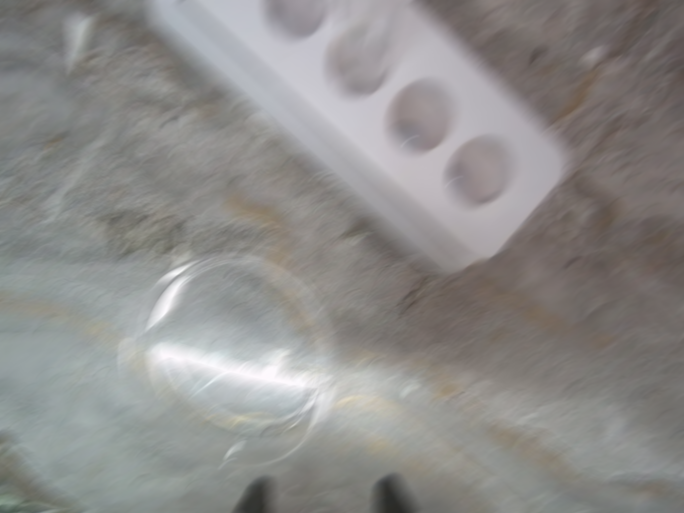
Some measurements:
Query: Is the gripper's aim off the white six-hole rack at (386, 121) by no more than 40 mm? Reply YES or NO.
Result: NO
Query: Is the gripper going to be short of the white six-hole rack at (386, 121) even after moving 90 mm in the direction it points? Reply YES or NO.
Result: NO
